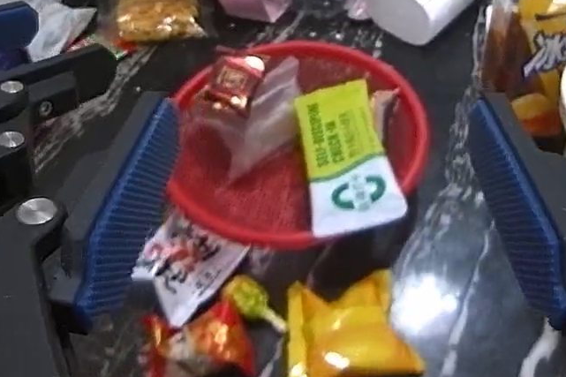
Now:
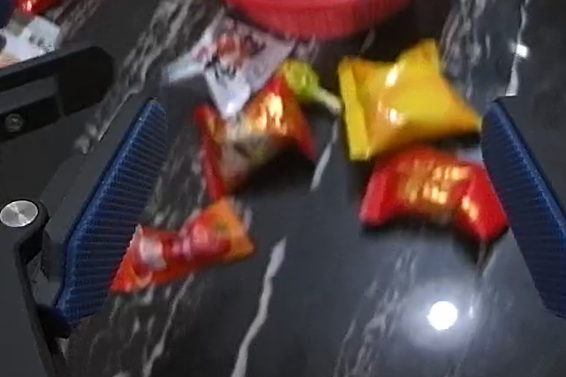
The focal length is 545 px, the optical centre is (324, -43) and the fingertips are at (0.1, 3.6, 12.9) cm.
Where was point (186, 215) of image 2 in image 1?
out of view
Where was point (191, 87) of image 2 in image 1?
[141, 288]
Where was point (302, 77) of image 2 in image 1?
[251, 298]
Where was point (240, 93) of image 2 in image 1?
[189, 299]
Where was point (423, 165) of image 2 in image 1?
out of view
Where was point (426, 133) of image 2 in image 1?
[366, 373]
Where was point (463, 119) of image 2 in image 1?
[403, 362]
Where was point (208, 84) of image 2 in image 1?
[157, 291]
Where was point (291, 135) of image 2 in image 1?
[233, 361]
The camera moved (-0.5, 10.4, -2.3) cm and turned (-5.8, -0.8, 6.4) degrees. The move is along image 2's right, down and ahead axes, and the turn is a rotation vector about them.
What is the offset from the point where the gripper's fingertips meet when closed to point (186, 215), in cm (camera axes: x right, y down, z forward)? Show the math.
Match in image 1: out of view, so can't triangulate
Estimated depth ≈ 27.4 cm
Right of the camera ≈ -7.7 cm
Down from the camera ≈ 14.4 cm
From the fingertips = (right, down, depth) - fingertips = (-7.7, 14.4, 27.4) - (0.1, 3.6, 12.9) = (-7.8, 10.8, 14.5) cm
Would the fingertips close on that exact spot? no
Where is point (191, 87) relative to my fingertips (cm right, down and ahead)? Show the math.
Match in image 1: (141, 288)
Lens distortion: too large to triangulate
Estimated depth ≈ 31.8 cm
Right of the camera ≈ -8.1 cm
Down from the camera ≈ 7.9 cm
From the fingertips = (right, down, depth) - fingertips = (-8.1, 7.9, 31.8) - (0.1, 3.6, 12.9) = (-8.2, 4.3, 18.9) cm
Would the fingertips close on that exact spot? no
